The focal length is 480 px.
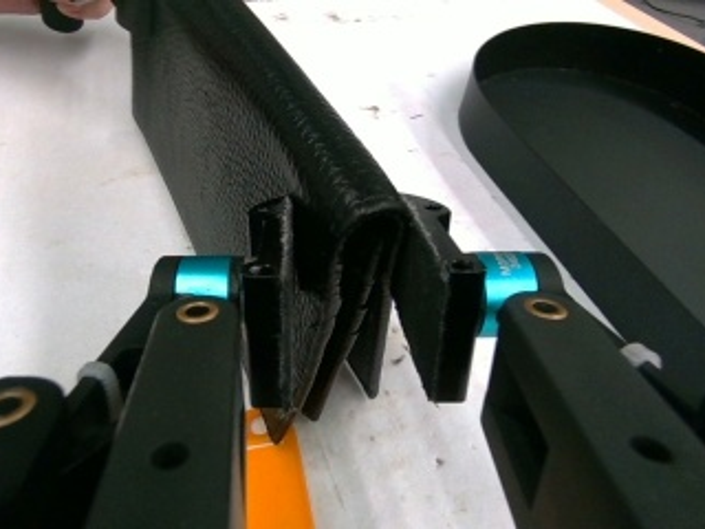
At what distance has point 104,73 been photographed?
0.27 meters

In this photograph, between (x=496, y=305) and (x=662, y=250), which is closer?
(x=496, y=305)

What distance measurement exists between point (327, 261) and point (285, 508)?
0.246ft

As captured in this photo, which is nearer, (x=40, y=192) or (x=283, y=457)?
(x=283, y=457)

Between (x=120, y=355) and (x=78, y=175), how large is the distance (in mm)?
177

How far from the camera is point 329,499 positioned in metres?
0.14

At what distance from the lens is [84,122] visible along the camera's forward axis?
0.781 ft

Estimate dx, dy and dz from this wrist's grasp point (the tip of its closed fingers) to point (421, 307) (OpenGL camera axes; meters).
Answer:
(0.015, 0.000, 0.019)

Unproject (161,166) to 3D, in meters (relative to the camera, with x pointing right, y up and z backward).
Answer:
(-0.086, 0.044, -0.208)

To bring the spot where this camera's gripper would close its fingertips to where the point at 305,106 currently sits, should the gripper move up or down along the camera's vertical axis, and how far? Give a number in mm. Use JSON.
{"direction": "up", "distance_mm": 47}

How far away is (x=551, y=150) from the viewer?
0.871ft

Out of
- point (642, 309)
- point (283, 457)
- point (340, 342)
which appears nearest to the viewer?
point (340, 342)

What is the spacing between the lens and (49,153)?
0.721 ft

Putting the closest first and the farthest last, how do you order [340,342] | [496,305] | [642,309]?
[496,305] < [340,342] < [642,309]

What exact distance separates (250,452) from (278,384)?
5.9cm

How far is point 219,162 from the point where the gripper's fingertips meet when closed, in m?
0.07

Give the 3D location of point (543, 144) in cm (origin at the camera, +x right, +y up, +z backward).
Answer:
(10.2, 6.5, -26.8)

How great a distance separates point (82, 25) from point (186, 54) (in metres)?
0.17

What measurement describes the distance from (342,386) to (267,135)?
86mm

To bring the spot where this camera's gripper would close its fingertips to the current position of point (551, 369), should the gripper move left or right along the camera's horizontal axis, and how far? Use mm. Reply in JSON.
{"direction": "right", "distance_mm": 28}

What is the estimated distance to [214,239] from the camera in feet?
0.56

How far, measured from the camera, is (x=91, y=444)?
2.23 inches

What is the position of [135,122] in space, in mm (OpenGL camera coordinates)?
(-115, 75, -243)

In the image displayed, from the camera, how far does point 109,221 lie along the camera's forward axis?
196 mm

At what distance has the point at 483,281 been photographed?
0.08m

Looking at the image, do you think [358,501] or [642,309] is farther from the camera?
[642,309]

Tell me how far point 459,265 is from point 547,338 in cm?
2.0
